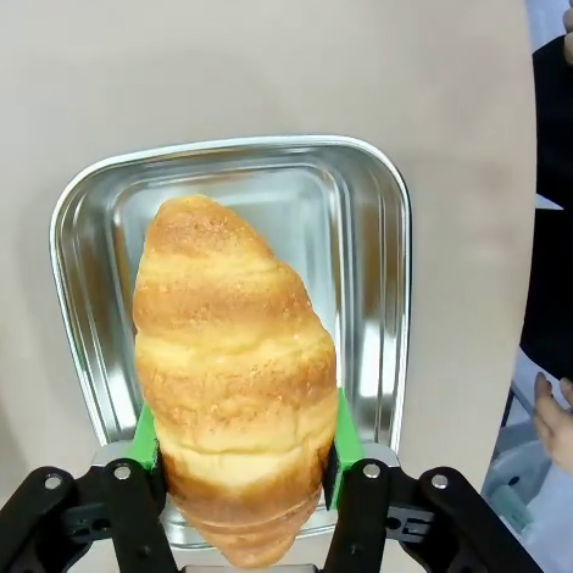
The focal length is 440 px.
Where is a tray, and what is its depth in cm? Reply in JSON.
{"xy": [324, 198], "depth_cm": 19.4}
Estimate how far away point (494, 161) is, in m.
0.199
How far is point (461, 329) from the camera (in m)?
0.228
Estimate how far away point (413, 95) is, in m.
0.187
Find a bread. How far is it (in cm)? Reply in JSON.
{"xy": [235, 350], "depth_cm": 10.2}
